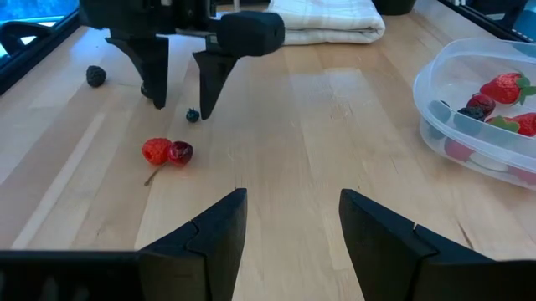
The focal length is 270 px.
Input: Along the approach direction, how far is the red cherry at (181, 150) past the fingertips? Use a full sentence.
Output: Ignoring sideways offset, the red cherry at (181, 150) is ahead of the fingertips along the gripper's axis by 131 mm.
Input: Are you pointing at the red cherry at (181, 150) closely enough that the miss is under 40 mm? Answer yes or no.
Output: no
Input: The dark berry at (95, 73) is how far from the camera? Use a full sentence.
Output: In camera coordinates, the dark berry at (95, 73) has a depth of 347 mm.
Input: How do I reposition the tool tip sideways and up or down so it's aimed at the dark berry at (95, 73)? Use a full sentence.
Output: Lining up the fingers on the dark berry at (95, 73) means moving them 237 mm left and 34 mm up.
